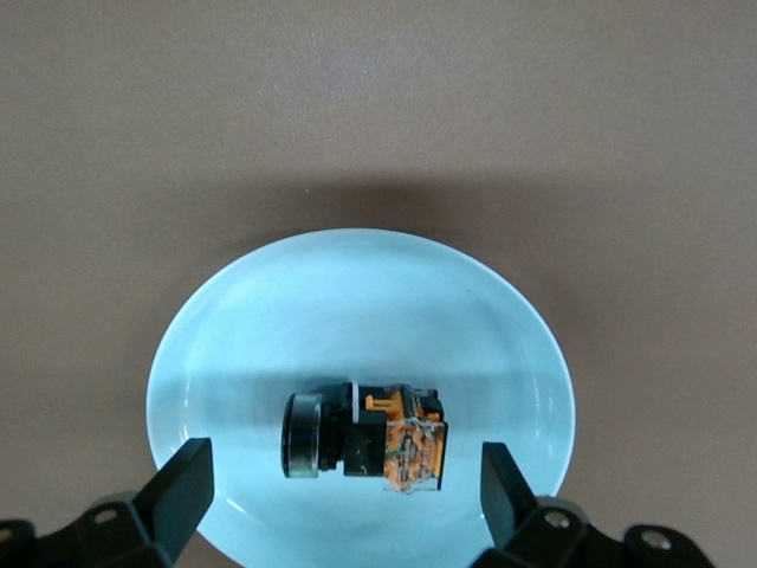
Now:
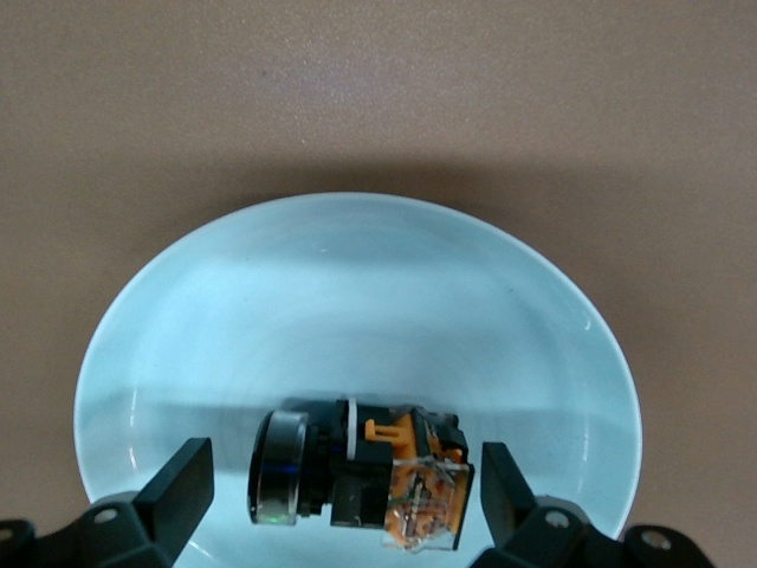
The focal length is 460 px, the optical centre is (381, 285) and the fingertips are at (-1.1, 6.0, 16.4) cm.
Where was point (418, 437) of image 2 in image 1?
[405, 406]
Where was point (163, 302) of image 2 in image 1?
[209, 314]
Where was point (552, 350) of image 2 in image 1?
[504, 334]
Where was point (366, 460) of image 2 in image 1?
[367, 422]
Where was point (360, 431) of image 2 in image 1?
[361, 404]
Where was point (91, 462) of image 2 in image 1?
[158, 434]
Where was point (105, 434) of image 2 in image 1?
[168, 414]
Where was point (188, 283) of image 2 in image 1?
[227, 299]
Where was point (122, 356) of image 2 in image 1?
[179, 358]
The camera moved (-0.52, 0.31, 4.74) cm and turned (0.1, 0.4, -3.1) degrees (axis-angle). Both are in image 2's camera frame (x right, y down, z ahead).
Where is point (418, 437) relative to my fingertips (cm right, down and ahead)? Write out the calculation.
In image 1: (405, 406)
Lens distortion: small
Without the rotation = (405, 406) rotated by (-0.1, -0.4, 3.1) degrees = (395, 408)
Disparity in y = 408 - 437 = -29 px
Pixels from centre = 408 - 285 = 123 px
Depth = (focal length × move down - pixels from centre × move ahead) / disparity = (460 × 0.31 - 123 × 4.74) / (-29) = (142.6 - 583.02) / (-29) = -440.42 / (-29) = 15.2 cm
Right of the camera = (x - centre x) × depth / focal length = (418 - 381) × 15.2 / 460 = 1.2 cm
Down from the camera = (y - centre y) × depth / focal length = (437 - 285) × 15.2 / 460 = 5.0 cm
From the fingertips = (right, down, depth) - fingertips = (1.2, 5.0, 15.2) - (-1.1, 6.0, 16.4) = (2.3, -1.0, -1.2) cm
Would the fingertips close on that exact spot? maybe
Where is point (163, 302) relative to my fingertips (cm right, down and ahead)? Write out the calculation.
In image 1: (209, 314)
Lens distortion: small
Without the rotation = (209, 314) rotated by (-0.1, -0.4, 3.1) degrees = (204, 305)
Disparity in x = 204 - 163 = 41 px
Pixels from centre = 204 - 381 = -177 px
Depth = (focal length × move right - pixels from centre × move ahead) / disparity = (460 × (-0.52) - (-177) × 4.74) / 41 = (-239.2 - (-838.98)) / 41 = 599.78 / 41 = 14.6 cm
Right of the camera = (x - centre x) × depth / focal length = (163 - 381) × 14.6 / 460 = -6.9 cm
Down from the camera = (y - centre y) × depth / focal length = (302 - 285) × 14.6 / 460 = 0.5 cm
From the fingertips = (right, down, depth) - fingertips = (-6.9, 0.5, 14.6) - (-1.1, 6.0, 16.4) = (-5.8, -5.5, -1.8) cm
Would the fingertips close on that exact spot? no
